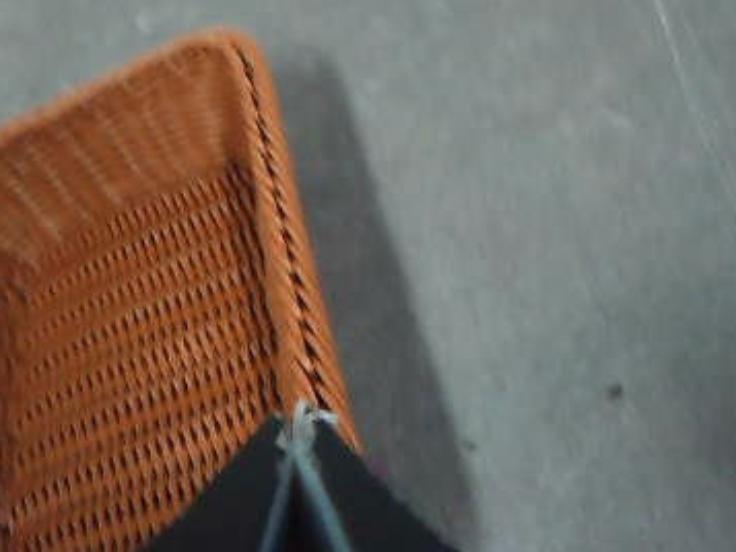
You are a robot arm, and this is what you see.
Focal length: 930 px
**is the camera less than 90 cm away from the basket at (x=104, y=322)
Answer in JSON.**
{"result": true}

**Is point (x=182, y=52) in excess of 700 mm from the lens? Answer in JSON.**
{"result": false}

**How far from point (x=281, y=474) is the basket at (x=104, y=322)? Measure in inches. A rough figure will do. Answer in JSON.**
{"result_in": 13}

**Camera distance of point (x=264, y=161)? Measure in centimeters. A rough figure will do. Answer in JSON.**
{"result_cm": 36}

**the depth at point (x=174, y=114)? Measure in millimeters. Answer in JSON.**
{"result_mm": 440}

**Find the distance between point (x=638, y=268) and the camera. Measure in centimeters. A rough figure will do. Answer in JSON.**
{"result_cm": 35}

